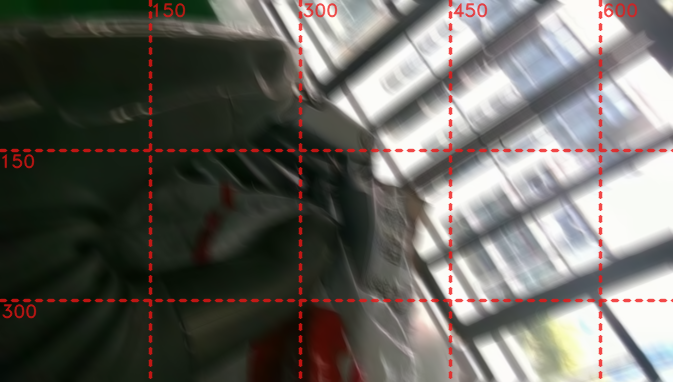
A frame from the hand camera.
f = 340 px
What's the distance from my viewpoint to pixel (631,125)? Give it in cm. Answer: around 190 centimetres
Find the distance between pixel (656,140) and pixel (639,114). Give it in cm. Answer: around 17 centimetres
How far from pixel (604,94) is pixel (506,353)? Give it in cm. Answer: around 177 centimetres
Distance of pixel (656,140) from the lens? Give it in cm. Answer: around 186 centimetres
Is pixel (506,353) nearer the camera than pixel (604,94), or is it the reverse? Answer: pixel (604,94)
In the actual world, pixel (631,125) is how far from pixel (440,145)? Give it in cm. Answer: around 107 centimetres
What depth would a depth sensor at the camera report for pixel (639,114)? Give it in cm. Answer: around 188 centimetres
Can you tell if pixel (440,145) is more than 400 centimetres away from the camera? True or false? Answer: false
